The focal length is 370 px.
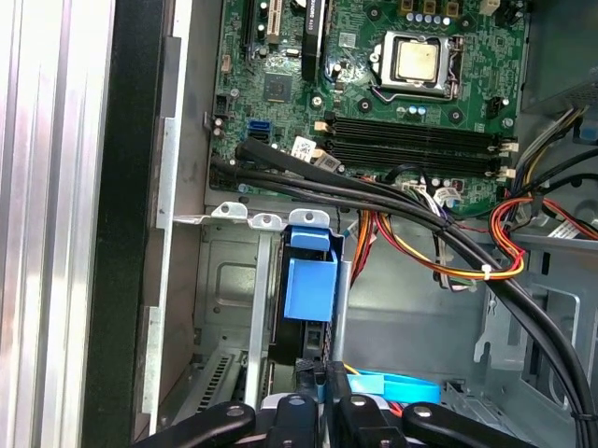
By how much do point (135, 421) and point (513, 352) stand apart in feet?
0.818

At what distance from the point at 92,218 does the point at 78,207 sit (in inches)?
0.62

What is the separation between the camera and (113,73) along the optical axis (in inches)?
5.45

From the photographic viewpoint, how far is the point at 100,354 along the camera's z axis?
142mm

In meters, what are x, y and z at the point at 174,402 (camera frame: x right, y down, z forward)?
(-0.079, 0.110, 0.232)

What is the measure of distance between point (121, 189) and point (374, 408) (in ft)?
0.380

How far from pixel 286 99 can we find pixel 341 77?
0.158ft

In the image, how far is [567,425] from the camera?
0.731 feet

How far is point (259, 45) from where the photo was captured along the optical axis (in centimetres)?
29.4

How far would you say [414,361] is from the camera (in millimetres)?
322

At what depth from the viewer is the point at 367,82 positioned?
0.976 ft

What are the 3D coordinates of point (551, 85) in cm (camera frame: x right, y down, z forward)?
(19.0, -10.8, 27.6)

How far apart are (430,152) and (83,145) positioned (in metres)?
0.289

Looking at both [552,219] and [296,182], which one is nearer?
[296,182]

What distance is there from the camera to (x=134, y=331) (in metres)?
0.142

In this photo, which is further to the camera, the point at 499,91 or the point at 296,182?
the point at 499,91

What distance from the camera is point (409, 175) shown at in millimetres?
294

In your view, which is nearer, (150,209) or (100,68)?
(150,209)

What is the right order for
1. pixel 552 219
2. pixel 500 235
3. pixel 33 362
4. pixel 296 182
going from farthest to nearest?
pixel 33 362 → pixel 552 219 → pixel 500 235 → pixel 296 182

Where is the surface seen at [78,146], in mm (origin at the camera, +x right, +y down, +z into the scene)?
(-188, -70, 311)

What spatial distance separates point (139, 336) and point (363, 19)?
0.285m

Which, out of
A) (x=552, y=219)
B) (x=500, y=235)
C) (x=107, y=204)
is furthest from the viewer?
(x=552, y=219)

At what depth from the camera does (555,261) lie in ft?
0.799
